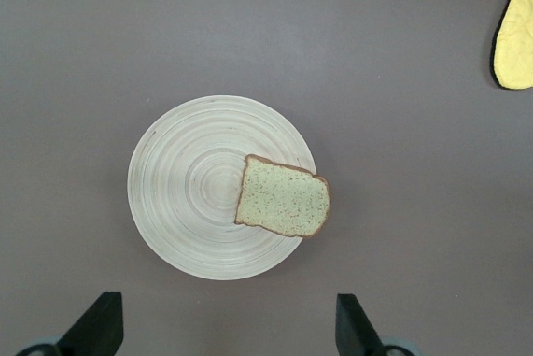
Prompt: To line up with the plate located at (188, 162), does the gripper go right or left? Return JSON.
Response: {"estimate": "left"}

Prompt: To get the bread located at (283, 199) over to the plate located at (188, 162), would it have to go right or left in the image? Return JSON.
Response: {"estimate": "left"}

